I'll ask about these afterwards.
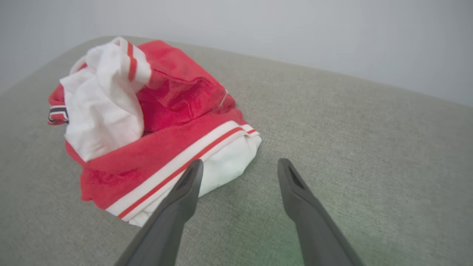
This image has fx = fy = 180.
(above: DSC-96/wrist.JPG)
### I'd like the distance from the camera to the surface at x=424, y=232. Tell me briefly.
The depth is 130 mm.

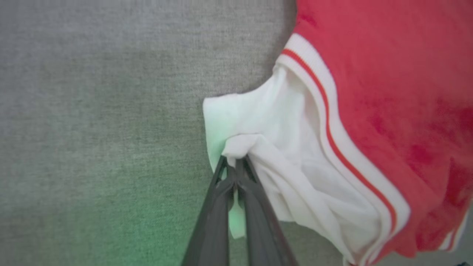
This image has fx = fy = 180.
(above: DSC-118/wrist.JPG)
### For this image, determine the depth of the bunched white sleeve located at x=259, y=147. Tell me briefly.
The depth is 86 mm.

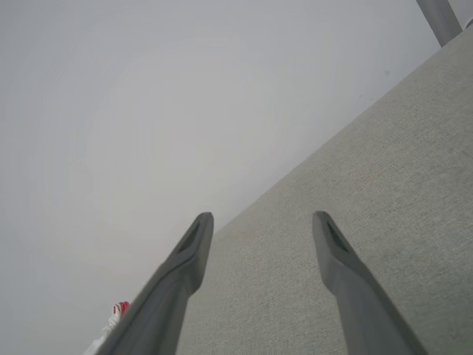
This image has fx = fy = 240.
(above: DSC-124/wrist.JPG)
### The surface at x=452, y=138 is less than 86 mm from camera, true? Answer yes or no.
no

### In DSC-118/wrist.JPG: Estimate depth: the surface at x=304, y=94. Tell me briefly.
Maybe 93 mm.

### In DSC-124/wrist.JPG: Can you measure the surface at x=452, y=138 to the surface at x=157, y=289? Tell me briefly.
I get 254 mm.

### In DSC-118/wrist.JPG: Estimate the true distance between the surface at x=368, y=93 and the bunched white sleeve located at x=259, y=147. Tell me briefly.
Approximately 74 mm.

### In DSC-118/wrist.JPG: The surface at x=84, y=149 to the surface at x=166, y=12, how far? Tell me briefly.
I'd say 85 mm.

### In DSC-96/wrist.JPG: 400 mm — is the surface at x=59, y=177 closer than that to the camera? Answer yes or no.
yes

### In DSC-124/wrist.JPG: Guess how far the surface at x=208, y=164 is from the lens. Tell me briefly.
Roughly 603 mm from the viewpoint.

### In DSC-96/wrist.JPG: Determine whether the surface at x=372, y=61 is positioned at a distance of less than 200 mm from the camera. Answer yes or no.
no

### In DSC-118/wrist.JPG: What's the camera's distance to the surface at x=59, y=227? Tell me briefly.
Depth: 87 mm.

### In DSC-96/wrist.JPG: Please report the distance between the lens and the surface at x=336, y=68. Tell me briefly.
I'd estimate 385 mm.

